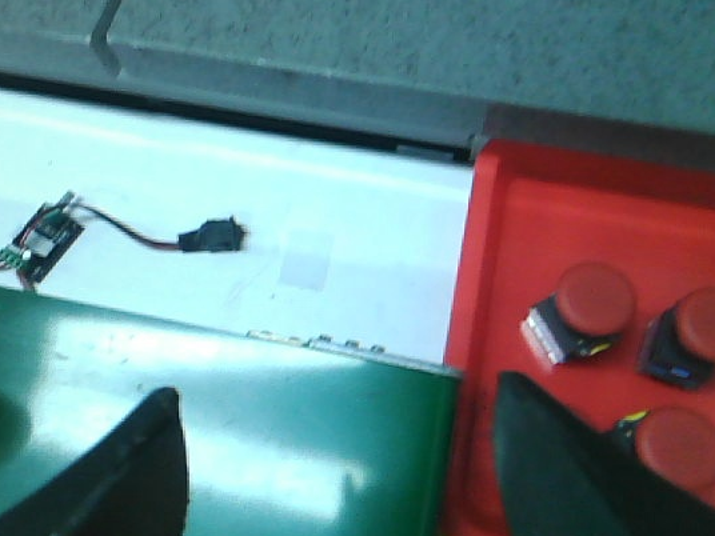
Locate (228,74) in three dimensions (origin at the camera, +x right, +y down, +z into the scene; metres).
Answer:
(-0.076, -0.115, 0.384)

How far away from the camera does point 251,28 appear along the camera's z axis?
1.232 ft

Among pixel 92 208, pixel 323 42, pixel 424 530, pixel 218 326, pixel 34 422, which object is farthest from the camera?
pixel 92 208

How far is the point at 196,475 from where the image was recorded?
31.7 centimetres

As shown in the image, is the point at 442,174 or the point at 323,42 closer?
the point at 323,42

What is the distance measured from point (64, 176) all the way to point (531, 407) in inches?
17.06

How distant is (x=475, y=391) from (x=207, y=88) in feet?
0.809

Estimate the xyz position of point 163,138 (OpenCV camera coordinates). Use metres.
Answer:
(-0.138, -0.093, 0.462)

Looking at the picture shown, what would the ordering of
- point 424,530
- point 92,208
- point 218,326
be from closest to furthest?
point 424,530, point 218,326, point 92,208

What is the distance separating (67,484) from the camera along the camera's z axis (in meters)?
0.082

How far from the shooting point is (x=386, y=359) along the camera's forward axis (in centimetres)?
33.1

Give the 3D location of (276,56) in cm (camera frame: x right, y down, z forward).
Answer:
(-4.6, -12.0, 36.8)

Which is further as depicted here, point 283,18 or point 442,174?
point 442,174

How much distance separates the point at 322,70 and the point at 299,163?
96mm

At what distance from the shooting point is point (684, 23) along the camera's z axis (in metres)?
0.362

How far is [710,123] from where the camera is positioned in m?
0.340

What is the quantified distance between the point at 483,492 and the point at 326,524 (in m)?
0.105

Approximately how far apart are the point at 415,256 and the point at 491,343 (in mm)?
72

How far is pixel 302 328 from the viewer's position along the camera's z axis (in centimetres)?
41.1

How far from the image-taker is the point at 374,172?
0.445m

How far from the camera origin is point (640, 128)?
34.7cm

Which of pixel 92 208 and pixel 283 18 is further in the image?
pixel 92 208

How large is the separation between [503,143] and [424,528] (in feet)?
0.749
